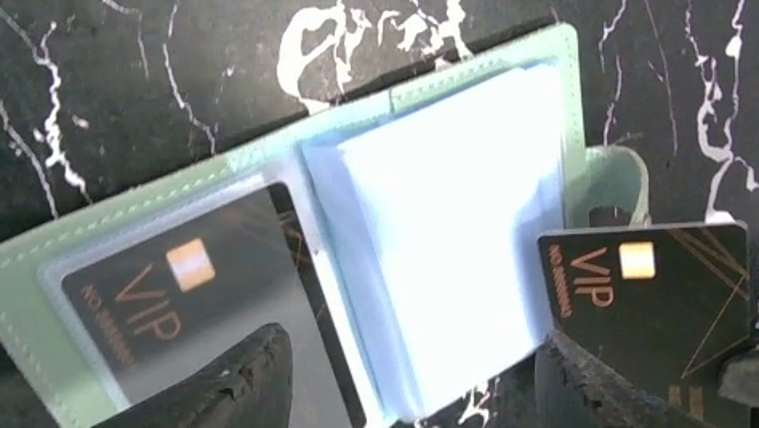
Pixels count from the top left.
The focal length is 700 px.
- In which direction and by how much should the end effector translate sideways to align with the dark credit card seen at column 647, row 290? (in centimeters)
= right: 6.4
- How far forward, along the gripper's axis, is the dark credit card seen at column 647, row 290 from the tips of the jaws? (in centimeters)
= 3.2
